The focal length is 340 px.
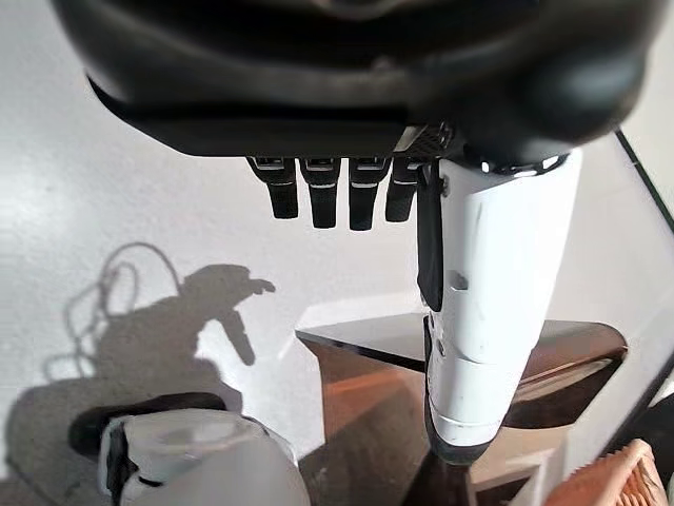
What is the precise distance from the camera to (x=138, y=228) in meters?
0.52

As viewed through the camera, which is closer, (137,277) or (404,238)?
(137,277)

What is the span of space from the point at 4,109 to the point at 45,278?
0.27 metres

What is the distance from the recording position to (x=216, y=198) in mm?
580

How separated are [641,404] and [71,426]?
1.27 metres

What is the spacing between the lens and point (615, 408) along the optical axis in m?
0.87

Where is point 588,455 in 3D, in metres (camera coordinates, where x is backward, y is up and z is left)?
(-0.779, -0.479, -0.562)

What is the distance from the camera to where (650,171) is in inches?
53.07

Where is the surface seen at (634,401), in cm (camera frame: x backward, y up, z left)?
(-91.4, -41.4, -78.6)

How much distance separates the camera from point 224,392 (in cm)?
49.6

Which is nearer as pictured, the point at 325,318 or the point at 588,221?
the point at 325,318

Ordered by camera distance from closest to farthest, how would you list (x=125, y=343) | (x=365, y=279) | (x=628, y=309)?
(x=125, y=343), (x=365, y=279), (x=628, y=309)

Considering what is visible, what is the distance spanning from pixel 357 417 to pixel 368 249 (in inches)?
11.98

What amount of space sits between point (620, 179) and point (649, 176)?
0.631ft

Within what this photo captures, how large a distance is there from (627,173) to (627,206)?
176 mm

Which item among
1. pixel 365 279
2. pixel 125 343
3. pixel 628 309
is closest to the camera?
pixel 125 343

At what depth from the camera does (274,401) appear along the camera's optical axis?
520mm

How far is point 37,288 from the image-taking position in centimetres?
44.3

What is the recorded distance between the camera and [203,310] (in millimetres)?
517

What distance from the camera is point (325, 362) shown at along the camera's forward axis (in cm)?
57.0

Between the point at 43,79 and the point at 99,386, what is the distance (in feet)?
1.55

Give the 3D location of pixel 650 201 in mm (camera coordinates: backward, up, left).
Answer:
(-1338, 184, -1212)
